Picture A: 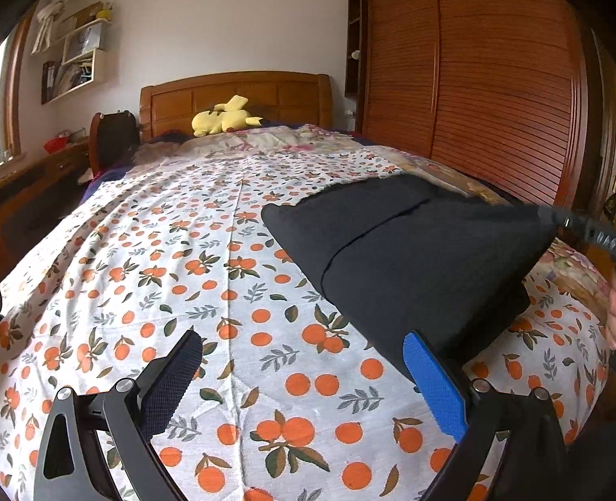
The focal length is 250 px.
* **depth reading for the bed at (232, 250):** 38.2 cm.
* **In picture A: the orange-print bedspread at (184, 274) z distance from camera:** 32.2 cm.
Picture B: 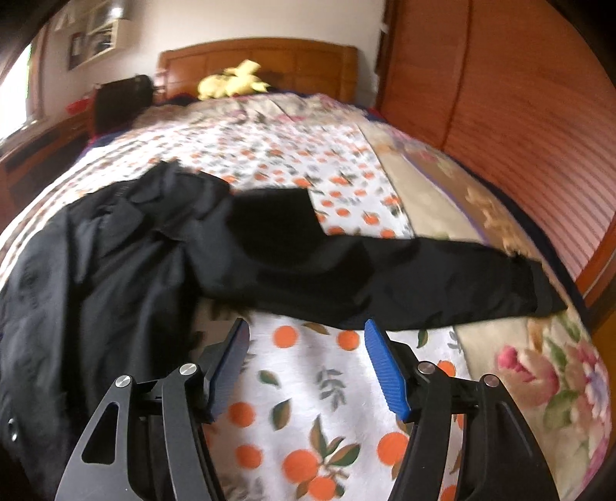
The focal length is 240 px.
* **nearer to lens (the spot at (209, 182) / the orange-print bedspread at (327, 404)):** The orange-print bedspread at (327, 404).
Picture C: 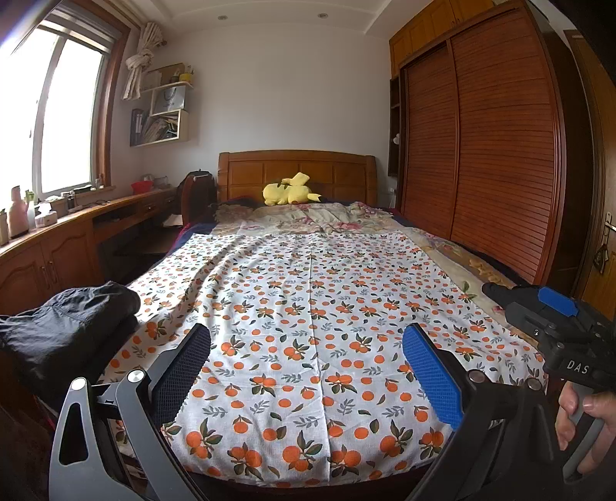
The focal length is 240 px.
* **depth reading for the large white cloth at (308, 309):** 64.1 cm.
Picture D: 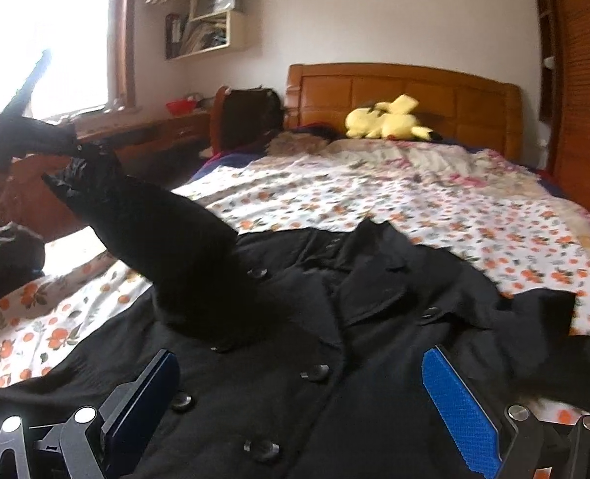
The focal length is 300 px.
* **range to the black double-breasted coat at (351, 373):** 26.2 cm.
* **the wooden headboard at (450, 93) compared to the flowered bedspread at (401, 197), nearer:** The flowered bedspread.
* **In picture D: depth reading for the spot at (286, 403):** 23.1 cm.
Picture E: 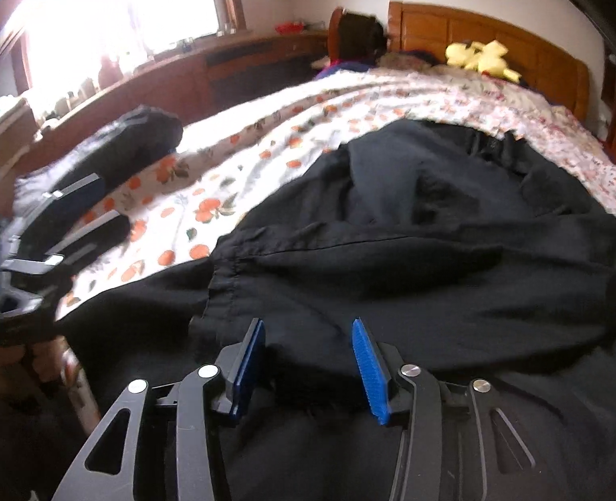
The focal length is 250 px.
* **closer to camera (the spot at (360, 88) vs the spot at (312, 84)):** The spot at (360, 88).
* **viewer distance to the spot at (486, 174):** 24.2 cm.
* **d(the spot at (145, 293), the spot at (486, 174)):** 37.9 cm.
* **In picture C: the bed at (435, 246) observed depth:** 100.9 cm.
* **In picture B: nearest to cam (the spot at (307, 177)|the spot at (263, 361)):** The spot at (263, 361).
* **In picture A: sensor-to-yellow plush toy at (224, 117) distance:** 144.1 cm.
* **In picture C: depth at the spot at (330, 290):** 73.8 cm.
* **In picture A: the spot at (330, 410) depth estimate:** 16.6 cm.
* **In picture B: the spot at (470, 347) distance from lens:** 17.8 cm.
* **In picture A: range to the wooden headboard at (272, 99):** 163.1 cm.
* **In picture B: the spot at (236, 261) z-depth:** 19.8 cm.
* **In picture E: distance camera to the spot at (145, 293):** 14.9 cm.
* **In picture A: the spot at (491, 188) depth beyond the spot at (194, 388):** 48.7 cm.
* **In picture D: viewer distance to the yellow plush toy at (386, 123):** 150.9 cm.
